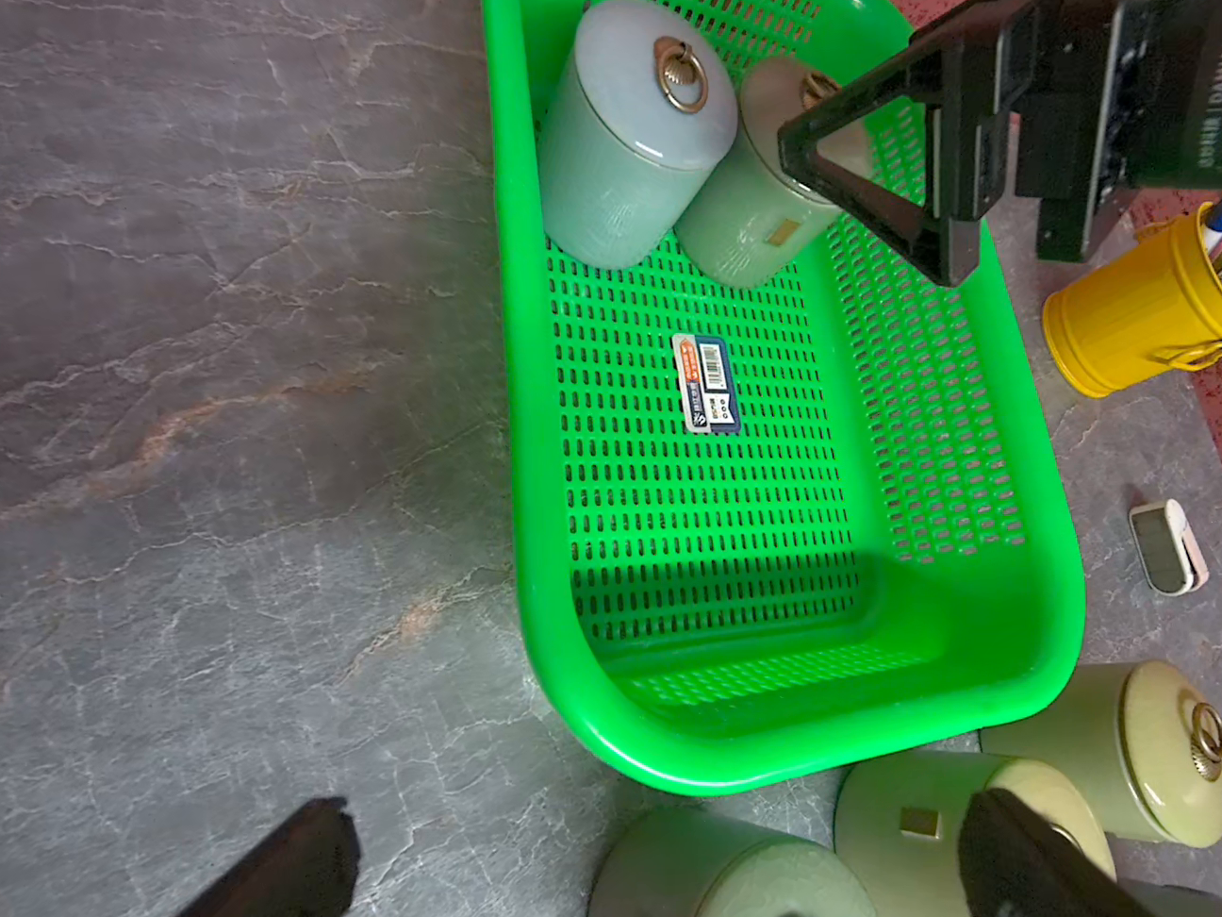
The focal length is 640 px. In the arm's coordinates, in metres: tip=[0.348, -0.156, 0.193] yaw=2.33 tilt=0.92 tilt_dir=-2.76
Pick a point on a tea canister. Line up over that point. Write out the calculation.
Tea canister: at (636, 136)
Where the gripper would land: (452, 764)
Error right in the picture: about 0.034 m
Error up in the picture: about 0.227 m
Picture right, in the arm's axes = (cos(yaw), sin(yaw)) = (cos(2.33), sin(2.33)) = (-0.688, 0.725)
Picture up, in the arm's axes = (-sin(yaw), cos(yaw)) = (-0.725, -0.688)
Move = error right * picture right + error up * picture up = 0.034 * (-0.688, 0.725) + 0.227 * (-0.725, -0.688) = (-0.188, -0.132) m
New position = tip + move = (0.348, -0.156) + (-0.188, -0.132) = (0.160, -0.288) m
Distance to move = sqrt((-0.188)^2 + (-0.132)^2) = 0.230 m
Lined up already (within 0.02 m)? 0.230 >= 0.02, so no
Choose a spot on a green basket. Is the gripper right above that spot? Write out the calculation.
Green basket: at (806, 596)
Where the gripper would land: (452, 764)
Error right in the picture: about 0.175 m
Error up in the picture: about 0.074 m
Picture right, in the arm's axes = (cos(yaw), sin(yaw)) = (cos(2.33), sin(2.33)) = (-0.688, 0.725)
Picture up, in the arm's axes = (-sin(yaw), cos(yaw)) = (-0.725, -0.688)
Move = error right * picture right + error up * picture up = 0.175 * (-0.688, 0.725) + 0.074 * (-0.725, -0.688) = (-0.174, 0.076) m
New position = tip + move = (0.348, -0.156) + (-0.174, 0.076) = (0.174, -0.080) m
Distance to move = sqrt((-0.174)^2 + 0.076^2) = 0.190 m
Lined up (within 0.02 m)? 0.190 >= 0.02, so no
